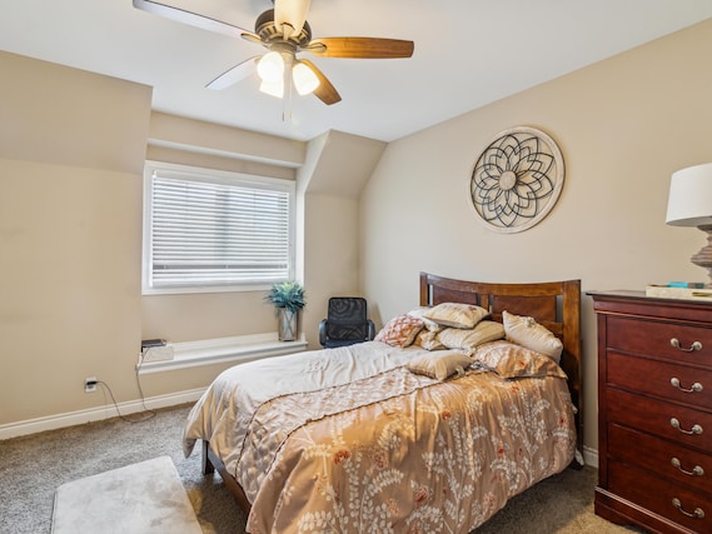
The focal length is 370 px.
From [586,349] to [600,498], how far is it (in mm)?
916

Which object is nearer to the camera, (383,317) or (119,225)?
(119,225)

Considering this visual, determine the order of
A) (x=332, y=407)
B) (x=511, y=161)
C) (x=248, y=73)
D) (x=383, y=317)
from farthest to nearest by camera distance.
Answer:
(x=383, y=317)
(x=511, y=161)
(x=248, y=73)
(x=332, y=407)

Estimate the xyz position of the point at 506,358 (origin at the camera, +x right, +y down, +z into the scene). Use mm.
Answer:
(915, 558, 2287)

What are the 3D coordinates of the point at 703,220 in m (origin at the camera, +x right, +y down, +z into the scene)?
(1.78, -0.24, 1.93)

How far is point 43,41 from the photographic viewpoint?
229 centimetres

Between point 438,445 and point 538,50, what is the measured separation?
2.42 metres

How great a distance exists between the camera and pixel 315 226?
14.5 ft

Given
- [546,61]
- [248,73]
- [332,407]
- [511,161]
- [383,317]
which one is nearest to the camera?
[332,407]

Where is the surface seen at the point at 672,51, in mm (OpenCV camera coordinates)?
(1872, -1273, 2227)

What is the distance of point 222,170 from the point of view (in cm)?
407

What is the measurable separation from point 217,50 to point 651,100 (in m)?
2.73

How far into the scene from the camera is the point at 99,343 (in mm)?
3223

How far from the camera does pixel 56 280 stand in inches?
120

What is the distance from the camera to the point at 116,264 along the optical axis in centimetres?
329

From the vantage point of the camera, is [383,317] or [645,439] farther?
[383,317]

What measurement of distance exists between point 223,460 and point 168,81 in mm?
2671

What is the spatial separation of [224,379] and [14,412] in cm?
205

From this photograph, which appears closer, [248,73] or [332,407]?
[332,407]

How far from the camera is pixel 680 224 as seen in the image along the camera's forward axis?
2.01m

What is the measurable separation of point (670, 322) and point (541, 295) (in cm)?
96

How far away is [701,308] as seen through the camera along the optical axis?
1671mm

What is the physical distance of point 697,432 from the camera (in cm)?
169
